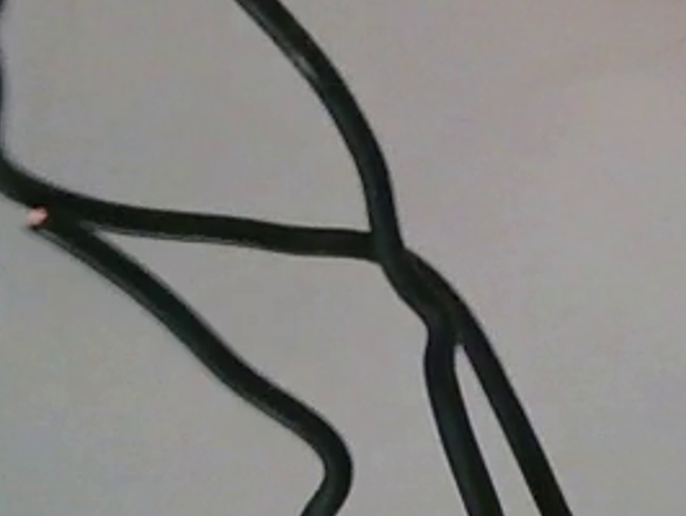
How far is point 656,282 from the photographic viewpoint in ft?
0.813

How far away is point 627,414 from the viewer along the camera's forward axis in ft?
0.800

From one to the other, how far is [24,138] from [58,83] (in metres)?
0.023

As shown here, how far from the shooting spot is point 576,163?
26.8 centimetres

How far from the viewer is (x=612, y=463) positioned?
0.797ft

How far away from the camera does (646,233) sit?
0.252m

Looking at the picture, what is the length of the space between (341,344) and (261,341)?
0.090 ft

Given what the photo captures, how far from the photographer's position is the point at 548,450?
25.3 cm

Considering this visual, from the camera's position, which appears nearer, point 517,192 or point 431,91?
point 517,192

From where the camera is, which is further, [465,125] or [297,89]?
[297,89]

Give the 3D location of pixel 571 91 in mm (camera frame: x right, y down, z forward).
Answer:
(63, -46, 274)

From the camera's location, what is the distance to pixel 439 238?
284 mm

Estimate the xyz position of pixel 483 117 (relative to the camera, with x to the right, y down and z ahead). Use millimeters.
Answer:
(40, -40, 286)

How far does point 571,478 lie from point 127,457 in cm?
14.3

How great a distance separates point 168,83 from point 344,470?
149 mm

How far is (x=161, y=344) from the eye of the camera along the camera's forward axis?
32.7cm

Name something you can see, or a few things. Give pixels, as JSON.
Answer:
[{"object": "thin black looped wire", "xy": [388, 251]}]
